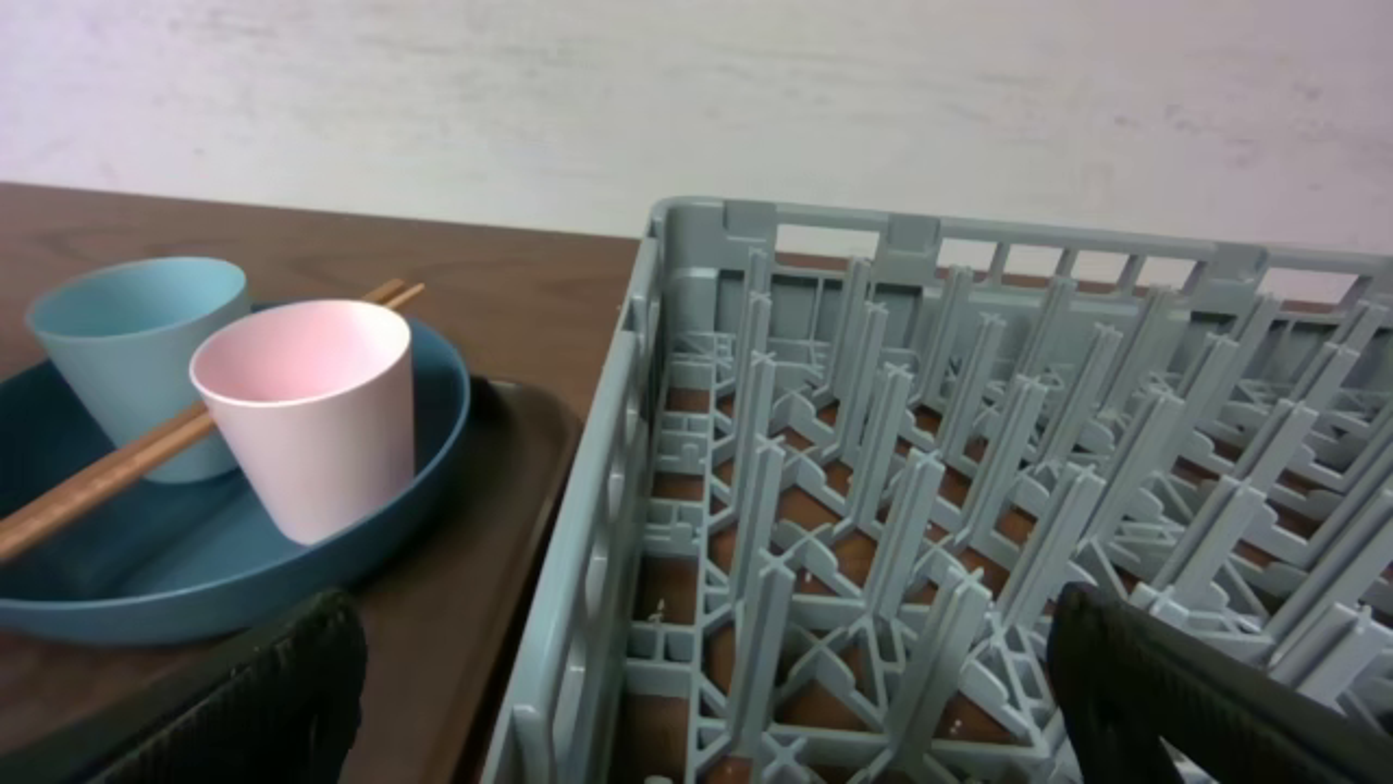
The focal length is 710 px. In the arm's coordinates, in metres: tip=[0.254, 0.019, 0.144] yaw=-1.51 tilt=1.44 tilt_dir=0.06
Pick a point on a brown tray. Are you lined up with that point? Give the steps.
Brown tray: at (442, 602)
Where the gripper would land if it went straight down: below the image
Gap right in the image ≈ -0.093 m
Gap up in the image ≈ 0.129 m
Image right, in the arm's axes = (cos(yaw), sin(yaw)) = (cos(-1.51), sin(-1.51)) = (0.061, -0.998)
Image up, in the arm's axes = (-sin(yaw), cos(yaw)) = (0.998, 0.061)
Move = gap right * image right + gap up * image up = -0.093 * (0.061, -0.998) + 0.129 * (0.998, 0.061) = (0.123, 0.101) m
Goal = tip + move = (0.254, 0.019) + (0.123, 0.101) = (0.377, 0.120) m
Distance to move = sqrt(0.123^2 + 0.101^2) = 0.159 m
Lined up (within 0.02 m)? 0.159 >= 0.02, so no
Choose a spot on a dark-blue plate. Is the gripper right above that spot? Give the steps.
Dark-blue plate: at (170, 567)
Where the gripper would land if it went straight down: below the image
Gap right in the image ≈ -0.204 m
Gap up in the image ≈ 0.137 m
Image right, in the arm's axes = (cos(yaw), sin(yaw)) = (cos(-1.51), sin(-1.51)) = (0.061, -0.998)
Image up, in the arm's axes = (-sin(yaw), cos(yaw)) = (0.998, 0.061)
Move = gap right * image right + gap up * image up = -0.204 * (0.061, -0.998) + 0.137 * (0.998, 0.061) = (0.124, 0.212) m
Goal = tip + move = (0.254, 0.019) + (0.124, 0.212) = (0.378, 0.231) m
Distance to move = sqrt(0.124^2 + 0.212^2) = 0.246 m
Lined up (within 0.02 m)? 0.246 >= 0.02, so no
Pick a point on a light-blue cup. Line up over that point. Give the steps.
Light-blue cup: at (190, 295)
Where the gripper would land if it went straight down: below the image
Gap right in the image ≈ -0.227 m
Gap up in the image ≈ 0.229 m
Image right, in the arm's axes = (cos(yaw), sin(yaw)) = (cos(-1.51), sin(-1.51)) = (0.061, -0.998)
Image up, in the arm's axes = (-sin(yaw), cos(yaw)) = (0.998, 0.061)
Move = gap right * image right + gap up * image up = -0.227 * (0.061, -0.998) + 0.229 * (0.998, 0.061) = (0.215, 0.241) m
Goal = tip + move = (0.254, 0.019) + (0.215, 0.241) = (0.469, 0.260) m
Distance to move = sqrt(0.215^2 + 0.241^2) = 0.323 m
Lined up before moving (within 0.02 m)? 0.323 >= 0.02, so no
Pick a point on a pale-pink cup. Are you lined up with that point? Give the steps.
Pale-pink cup: at (301, 371)
Where the gripper would land if it went straight down: below the image
Gap right in the image ≈ -0.164 m
Gap up in the image ≈ 0.193 m
Image right, in the arm's axes = (cos(yaw), sin(yaw)) = (cos(-1.51), sin(-1.51)) = (0.061, -0.998)
Image up, in the arm's axes = (-sin(yaw), cos(yaw)) = (0.998, 0.061)
Move = gap right * image right + gap up * image up = -0.164 * (0.061, -0.998) + 0.193 * (0.998, 0.061) = (0.183, 0.175) m
Goal = tip + move = (0.254, 0.019) + (0.183, 0.175) = (0.437, 0.194) m
Distance to move = sqrt(0.183^2 + 0.175^2) = 0.253 m
Lined up (within 0.02 m)? 0.253 >= 0.02, so no
